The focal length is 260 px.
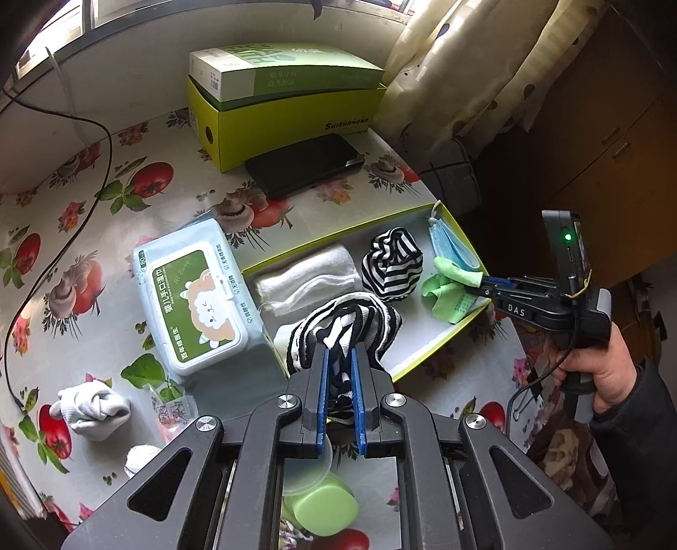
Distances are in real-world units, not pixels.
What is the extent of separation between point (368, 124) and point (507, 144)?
0.632m

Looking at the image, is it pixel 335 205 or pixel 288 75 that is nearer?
pixel 288 75

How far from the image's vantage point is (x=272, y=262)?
0.779ft

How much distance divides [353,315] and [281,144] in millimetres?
299

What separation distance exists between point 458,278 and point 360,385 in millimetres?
227

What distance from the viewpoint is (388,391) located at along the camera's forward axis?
0.085 meters

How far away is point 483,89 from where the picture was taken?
0.332m

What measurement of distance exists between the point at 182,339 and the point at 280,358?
0.080 m

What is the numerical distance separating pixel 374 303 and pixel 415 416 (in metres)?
0.073

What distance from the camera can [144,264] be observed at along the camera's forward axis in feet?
0.575

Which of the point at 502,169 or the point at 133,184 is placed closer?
the point at 133,184

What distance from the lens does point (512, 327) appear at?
336 millimetres

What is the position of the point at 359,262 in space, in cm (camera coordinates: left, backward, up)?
(-2.6, -29.6, 2.5)

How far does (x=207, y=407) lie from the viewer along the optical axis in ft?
0.565

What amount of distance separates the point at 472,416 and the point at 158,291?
0.209 meters

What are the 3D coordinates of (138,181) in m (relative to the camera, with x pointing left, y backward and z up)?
(0.269, -0.258, 0.139)

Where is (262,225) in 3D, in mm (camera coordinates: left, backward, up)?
(85, -285, 67)

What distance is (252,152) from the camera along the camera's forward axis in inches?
11.88

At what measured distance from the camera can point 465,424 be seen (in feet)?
0.203

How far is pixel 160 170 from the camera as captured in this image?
27.3 centimetres

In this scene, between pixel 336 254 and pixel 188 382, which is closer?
pixel 188 382

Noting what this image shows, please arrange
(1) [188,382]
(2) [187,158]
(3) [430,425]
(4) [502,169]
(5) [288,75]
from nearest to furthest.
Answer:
(3) [430,425], (1) [188,382], (5) [288,75], (2) [187,158], (4) [502,169]

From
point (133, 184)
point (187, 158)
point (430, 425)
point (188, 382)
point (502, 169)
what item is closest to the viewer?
point (430, 425)
